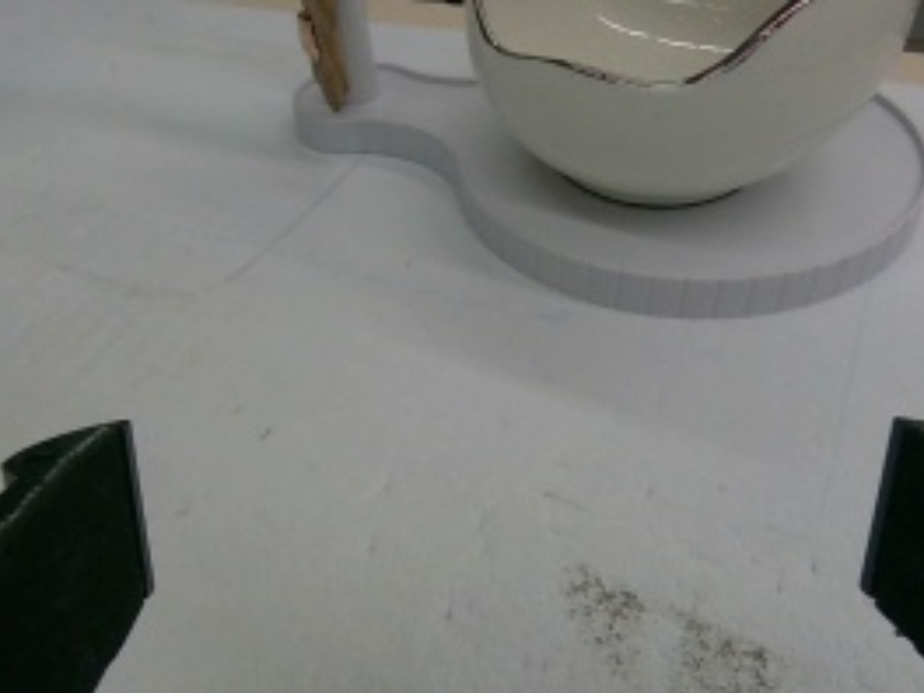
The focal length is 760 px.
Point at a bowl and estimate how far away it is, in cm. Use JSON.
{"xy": [666, 96], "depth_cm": 20.4}
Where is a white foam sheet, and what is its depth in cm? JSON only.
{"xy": [512, 624], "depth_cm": 17.8}
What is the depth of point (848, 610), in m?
0.173
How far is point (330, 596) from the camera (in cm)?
18.8
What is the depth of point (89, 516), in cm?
7.8
